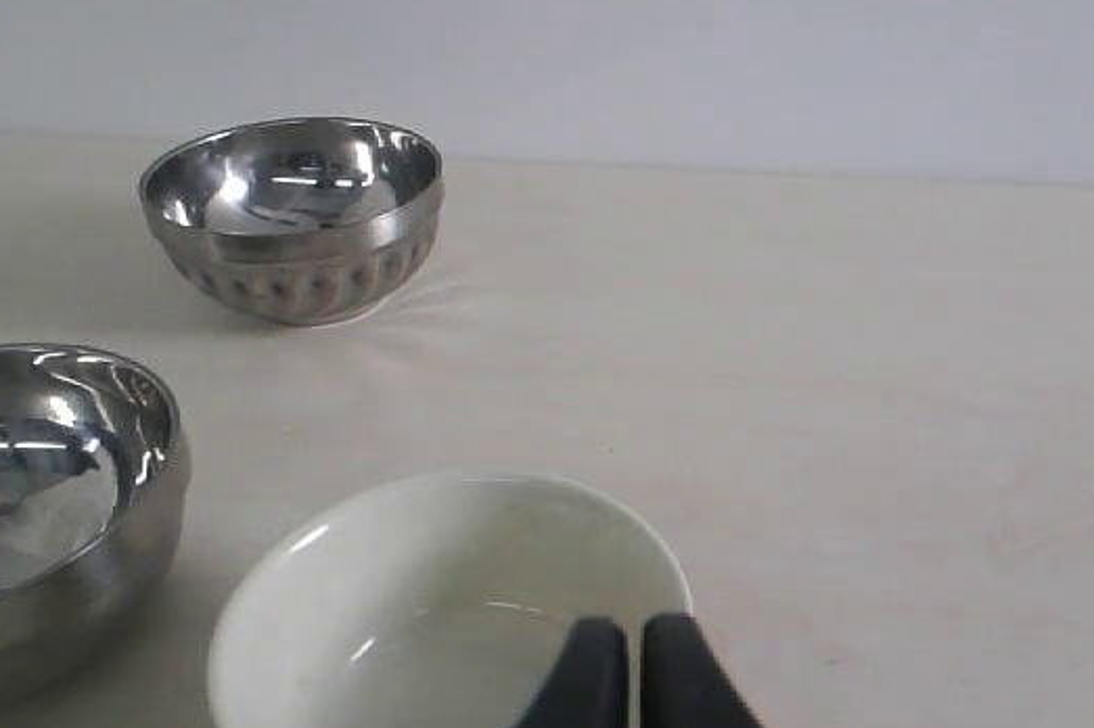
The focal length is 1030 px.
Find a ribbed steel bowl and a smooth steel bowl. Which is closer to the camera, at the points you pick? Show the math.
Ribbed steel bowl: at (295, 212), depth ≈ 53.4 cm
Smooth steel bowl: at (51, 505), depth ≈ 35.6 cm
Comparison: 35.6 < 53.4
Closer: smooth steel bowl
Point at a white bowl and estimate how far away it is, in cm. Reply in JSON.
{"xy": [436, 641], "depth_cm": 34.5}
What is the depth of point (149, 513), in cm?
31.9
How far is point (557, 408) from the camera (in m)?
0.455
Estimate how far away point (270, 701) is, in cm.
30.2
